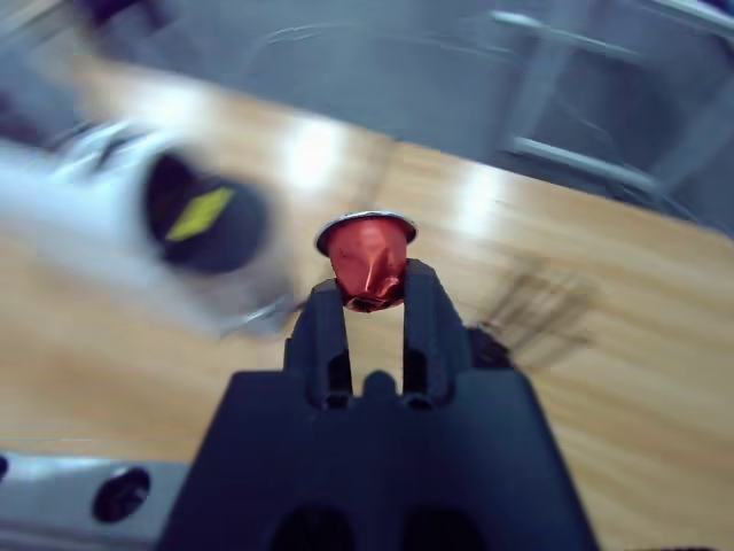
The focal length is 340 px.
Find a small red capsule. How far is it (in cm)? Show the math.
Pixel: (367, 258)
Endpoints: (354, 214), (397, 303)
Size in the image = √((397 - 354)² + (303 - 214)²) = 99 px
Physical size ≈ 3.3 cm
Distance = focal length · physical size / size in the image = 340 · 3.3 / 99 = 11.3 cm
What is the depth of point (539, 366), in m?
0.413
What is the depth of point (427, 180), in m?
0.545
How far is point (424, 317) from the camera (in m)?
0.092
